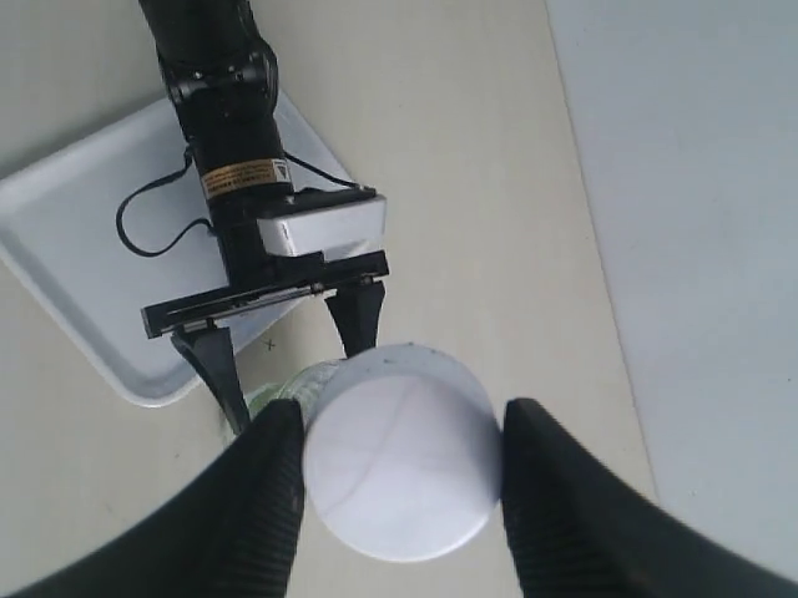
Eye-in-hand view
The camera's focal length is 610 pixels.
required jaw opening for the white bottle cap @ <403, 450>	0.034 m.
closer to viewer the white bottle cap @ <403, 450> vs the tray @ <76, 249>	The white bottle cap.
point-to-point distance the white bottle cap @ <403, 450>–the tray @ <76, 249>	0.422 m.
